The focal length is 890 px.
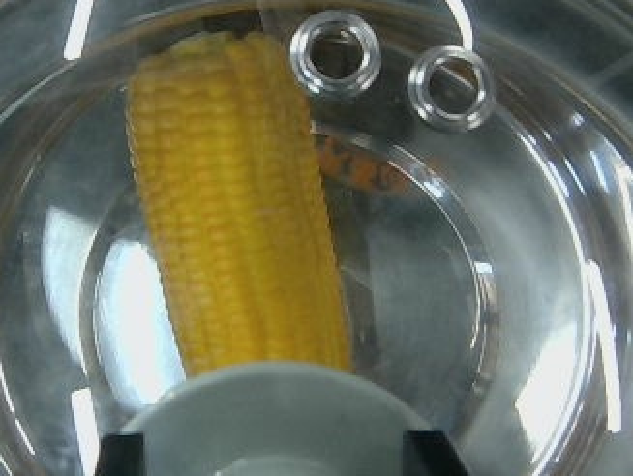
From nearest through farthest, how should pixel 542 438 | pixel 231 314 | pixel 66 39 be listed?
pixel 66 39 → pixel 231 314 → pixel 542 438

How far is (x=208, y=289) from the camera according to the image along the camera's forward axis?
0.777ft

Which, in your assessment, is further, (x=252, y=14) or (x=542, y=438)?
(x=542, y=438)

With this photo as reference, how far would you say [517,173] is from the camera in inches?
10.25

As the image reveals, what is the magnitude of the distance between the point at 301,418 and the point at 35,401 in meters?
0.136

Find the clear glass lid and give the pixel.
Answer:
(591, 267)

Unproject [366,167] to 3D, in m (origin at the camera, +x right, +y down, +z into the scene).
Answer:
(0.015, -0.022, 0.280)

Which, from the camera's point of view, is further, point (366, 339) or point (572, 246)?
point (366, 339)

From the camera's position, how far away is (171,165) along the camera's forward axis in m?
0.230

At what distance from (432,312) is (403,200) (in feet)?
0.124

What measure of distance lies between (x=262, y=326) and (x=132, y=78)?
0.073 metres

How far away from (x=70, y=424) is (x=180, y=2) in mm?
150

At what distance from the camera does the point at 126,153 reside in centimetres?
25.7

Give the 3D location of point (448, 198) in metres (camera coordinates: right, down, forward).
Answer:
(0.040, -0.012, 0.281)

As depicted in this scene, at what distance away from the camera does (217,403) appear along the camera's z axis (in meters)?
0.167

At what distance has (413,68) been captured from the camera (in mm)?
230

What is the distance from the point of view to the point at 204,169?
0.228 m

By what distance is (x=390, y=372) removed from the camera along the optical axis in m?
0.296
